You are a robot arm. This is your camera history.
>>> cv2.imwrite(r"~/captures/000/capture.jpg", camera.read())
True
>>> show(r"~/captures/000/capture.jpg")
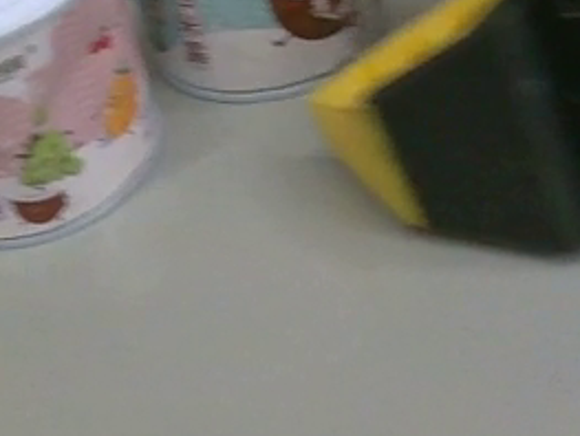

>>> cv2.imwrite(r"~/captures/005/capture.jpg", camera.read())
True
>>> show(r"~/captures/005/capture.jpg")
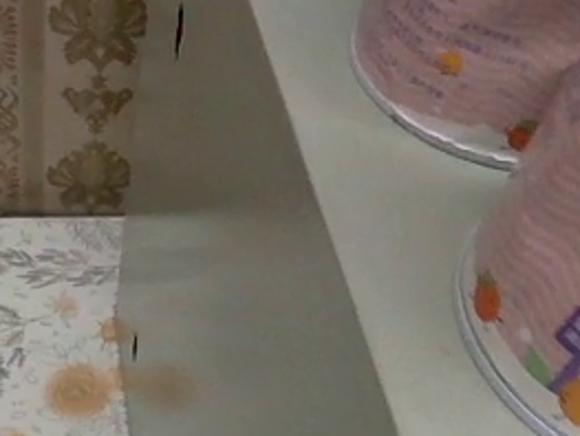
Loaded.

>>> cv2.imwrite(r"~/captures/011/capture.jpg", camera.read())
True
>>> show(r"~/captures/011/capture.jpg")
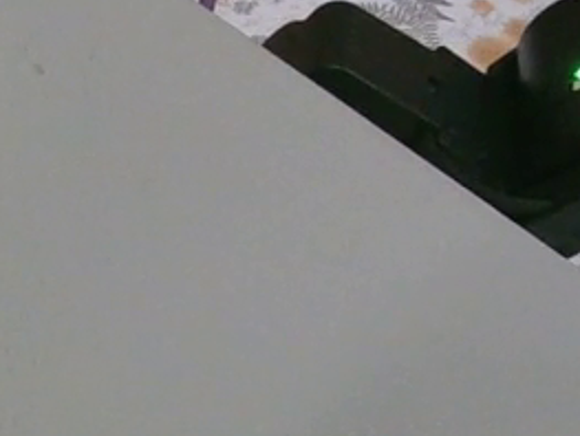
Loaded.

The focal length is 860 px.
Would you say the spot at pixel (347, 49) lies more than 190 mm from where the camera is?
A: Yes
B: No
A
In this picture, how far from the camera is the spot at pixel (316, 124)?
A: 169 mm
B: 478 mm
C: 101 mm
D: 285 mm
A
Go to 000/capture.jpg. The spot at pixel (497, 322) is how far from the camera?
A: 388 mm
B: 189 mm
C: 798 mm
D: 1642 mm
B
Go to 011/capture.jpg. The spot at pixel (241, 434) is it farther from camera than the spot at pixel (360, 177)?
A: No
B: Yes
A
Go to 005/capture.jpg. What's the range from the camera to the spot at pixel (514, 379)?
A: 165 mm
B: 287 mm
A
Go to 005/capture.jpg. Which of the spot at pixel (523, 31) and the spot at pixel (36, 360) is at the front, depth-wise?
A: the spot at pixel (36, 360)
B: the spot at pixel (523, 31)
B
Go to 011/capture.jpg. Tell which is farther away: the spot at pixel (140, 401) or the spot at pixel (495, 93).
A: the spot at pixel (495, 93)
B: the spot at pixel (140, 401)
A
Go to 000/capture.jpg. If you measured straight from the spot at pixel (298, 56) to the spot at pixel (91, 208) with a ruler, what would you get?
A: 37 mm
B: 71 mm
B
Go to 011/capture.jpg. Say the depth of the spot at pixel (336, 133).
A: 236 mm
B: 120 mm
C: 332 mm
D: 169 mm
D
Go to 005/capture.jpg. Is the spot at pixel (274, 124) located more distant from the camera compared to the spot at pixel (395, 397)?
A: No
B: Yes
B
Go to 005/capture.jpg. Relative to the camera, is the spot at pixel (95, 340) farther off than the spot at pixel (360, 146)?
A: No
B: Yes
B
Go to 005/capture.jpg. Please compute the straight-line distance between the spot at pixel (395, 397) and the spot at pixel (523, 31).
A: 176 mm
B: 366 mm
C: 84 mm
C
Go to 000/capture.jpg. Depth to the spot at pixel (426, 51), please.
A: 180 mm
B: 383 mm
A
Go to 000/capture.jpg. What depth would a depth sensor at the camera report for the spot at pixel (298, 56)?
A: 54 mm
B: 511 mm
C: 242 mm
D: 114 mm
C
